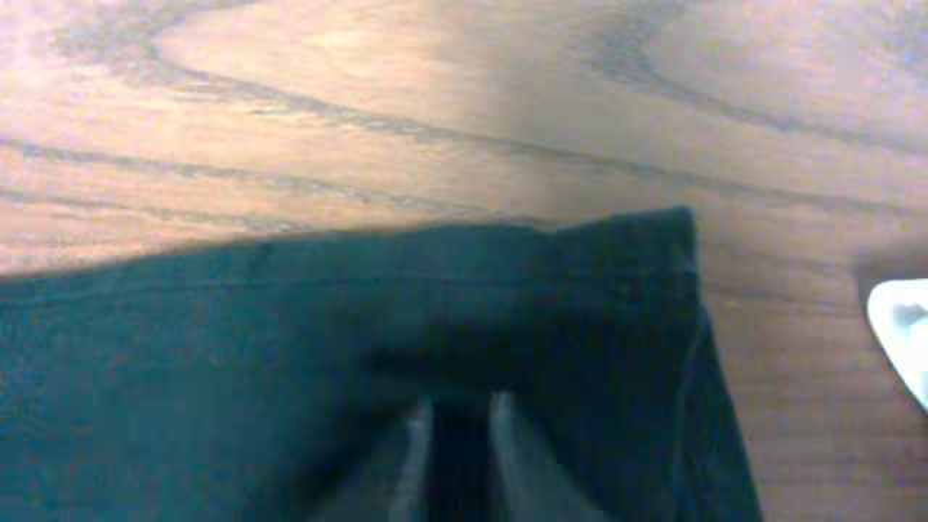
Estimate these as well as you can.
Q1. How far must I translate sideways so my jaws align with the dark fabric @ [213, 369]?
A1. 51 millimeters left

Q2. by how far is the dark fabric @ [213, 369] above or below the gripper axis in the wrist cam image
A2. 10 millimeters up

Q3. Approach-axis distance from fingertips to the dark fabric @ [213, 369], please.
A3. Around 6 millimeters

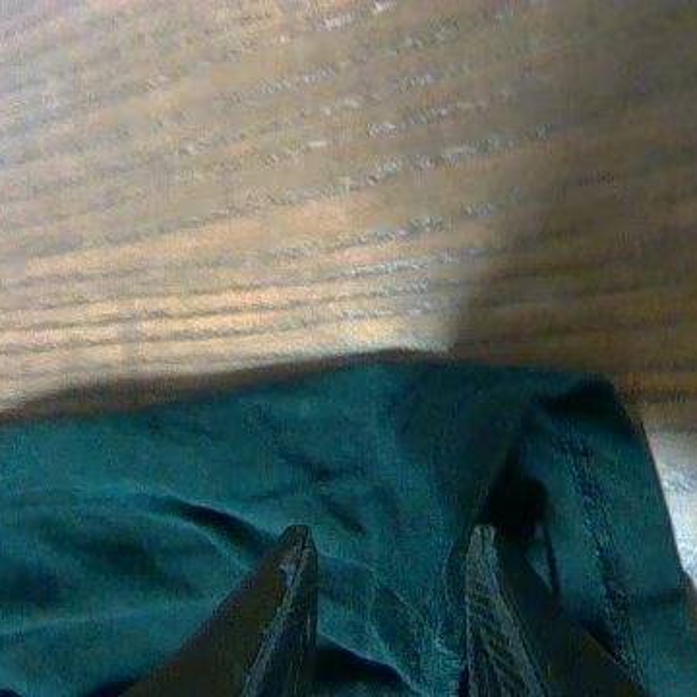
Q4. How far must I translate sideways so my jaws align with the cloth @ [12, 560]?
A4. 108 millimeters left

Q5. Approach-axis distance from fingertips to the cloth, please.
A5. Around 63 millimeters

